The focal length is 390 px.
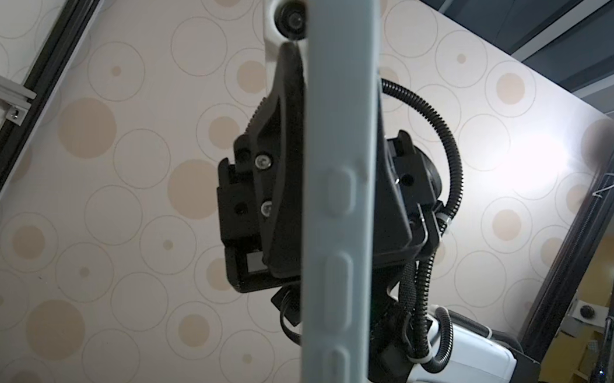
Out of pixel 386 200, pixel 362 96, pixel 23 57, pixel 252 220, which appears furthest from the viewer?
pixel 23 57

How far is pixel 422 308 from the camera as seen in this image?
0.26 meters

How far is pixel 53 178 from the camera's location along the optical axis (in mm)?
744

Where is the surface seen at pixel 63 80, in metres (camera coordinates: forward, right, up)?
(0.758, -0.445, 0.189)

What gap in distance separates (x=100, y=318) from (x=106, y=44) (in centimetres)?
47.7

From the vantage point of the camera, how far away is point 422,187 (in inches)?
7.53

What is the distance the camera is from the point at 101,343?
28.54 inches

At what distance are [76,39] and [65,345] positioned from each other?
20.75 inches

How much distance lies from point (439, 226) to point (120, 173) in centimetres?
66.8

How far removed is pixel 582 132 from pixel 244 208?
82.3cm

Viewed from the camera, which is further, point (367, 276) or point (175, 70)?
point (175, 70)

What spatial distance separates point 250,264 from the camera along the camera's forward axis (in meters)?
0.18

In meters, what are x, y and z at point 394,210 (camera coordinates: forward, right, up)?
(0.148, 0.034, -0.007)

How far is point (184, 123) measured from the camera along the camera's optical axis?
2.478ft

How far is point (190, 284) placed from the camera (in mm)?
735

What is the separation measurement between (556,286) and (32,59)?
1033mm

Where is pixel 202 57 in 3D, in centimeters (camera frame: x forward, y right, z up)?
(76.4, -19.3, 23.2)

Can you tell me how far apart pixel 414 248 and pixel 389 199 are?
0.03m

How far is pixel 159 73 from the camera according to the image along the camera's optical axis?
761 mm

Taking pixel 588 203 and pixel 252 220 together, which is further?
pixel 588 203

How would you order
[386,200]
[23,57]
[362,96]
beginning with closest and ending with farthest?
1. [362,96]
2. [386,200]
3. [23,57]

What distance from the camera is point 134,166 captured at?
748 millimetres

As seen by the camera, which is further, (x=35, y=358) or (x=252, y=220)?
(x=35, y=358)
